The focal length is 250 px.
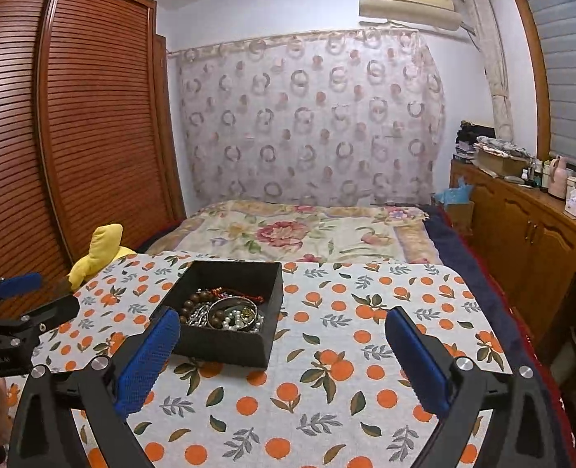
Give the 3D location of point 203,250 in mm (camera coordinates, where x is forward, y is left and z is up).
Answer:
(1047, 360, -68)

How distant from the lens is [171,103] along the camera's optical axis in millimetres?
1930

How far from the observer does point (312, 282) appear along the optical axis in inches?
14.97

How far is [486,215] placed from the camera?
4.385 feet

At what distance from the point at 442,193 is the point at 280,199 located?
1.36 metres

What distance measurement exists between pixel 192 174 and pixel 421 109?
2.14 m

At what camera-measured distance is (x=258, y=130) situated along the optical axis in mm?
2026

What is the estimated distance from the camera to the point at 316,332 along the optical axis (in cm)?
28.7

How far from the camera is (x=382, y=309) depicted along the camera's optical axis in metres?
0.31

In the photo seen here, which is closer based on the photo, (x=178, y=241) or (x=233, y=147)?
(x=178, y=241)

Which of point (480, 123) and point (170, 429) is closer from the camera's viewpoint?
point (170, 429)

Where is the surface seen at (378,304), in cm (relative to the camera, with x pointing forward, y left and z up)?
(32.1, -12.4, -9.5)

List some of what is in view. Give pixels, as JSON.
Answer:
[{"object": "wooden cabinet", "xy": [531, 225]}, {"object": "wooden slatted wardrobe", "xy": [57, 134]}]

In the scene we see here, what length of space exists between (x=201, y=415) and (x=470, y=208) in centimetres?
194.6

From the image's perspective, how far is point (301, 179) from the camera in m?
2.15

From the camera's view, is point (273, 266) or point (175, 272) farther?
point (175, 272)

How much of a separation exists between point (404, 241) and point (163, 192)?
1.27m

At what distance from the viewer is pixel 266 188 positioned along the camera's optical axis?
2.22 meters
